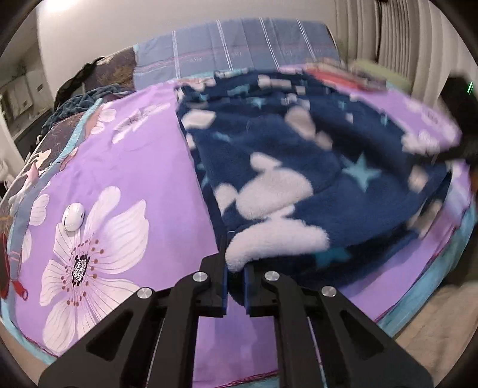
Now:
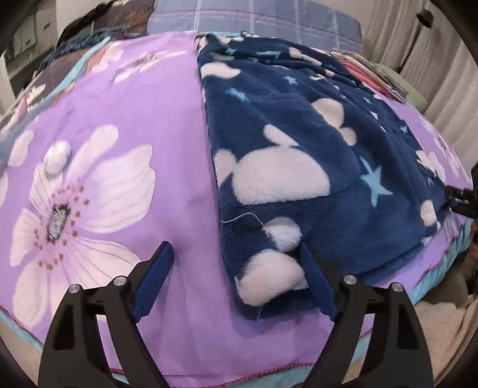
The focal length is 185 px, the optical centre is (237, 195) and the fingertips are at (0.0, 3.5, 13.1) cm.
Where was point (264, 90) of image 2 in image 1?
[241, 126]
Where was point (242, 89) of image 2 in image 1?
[221, 130]
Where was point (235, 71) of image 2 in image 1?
[212, 115]
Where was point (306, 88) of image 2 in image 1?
[280, 111]
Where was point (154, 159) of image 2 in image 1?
[148, 212]
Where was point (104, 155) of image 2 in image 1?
[111, 212]
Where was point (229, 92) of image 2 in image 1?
[211, 136]
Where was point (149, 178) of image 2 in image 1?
[144, 227]
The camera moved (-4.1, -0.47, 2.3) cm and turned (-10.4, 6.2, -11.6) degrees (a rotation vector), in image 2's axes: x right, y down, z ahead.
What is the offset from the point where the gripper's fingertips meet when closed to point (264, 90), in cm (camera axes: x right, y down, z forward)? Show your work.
Same point in image 1: (241, 126)
Lens distortion: too large to triangulate
Estimated depth ≈ 19.8 cm
Right of the camera ≈ 3.3 cm
Down from the camera ≈ -12.8 cm
From the fingertips = (right, down, depth) - fingertips = (3.3, -12.8, 19.8) - (0.0, 3.5, 13.1) = (3.3, -16.3, 6.7) cm
Between the fingers? no
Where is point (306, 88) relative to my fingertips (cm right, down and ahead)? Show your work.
Same point in image 1: (280, 111)
Lens distortion: too large to triangulate
Estimated depth ≈ 22.3 cm
Right of the camera ≈ 10.2 cm
Down from the camera ≈ -15.6 cm
From the fingertips = (right, down, depth) - fingertips = (10.2, -15.6, 22.3) - (0.0, 3.5, 13.1) = (10.2, -19.1, 9.2) cm
Between the fingers? no
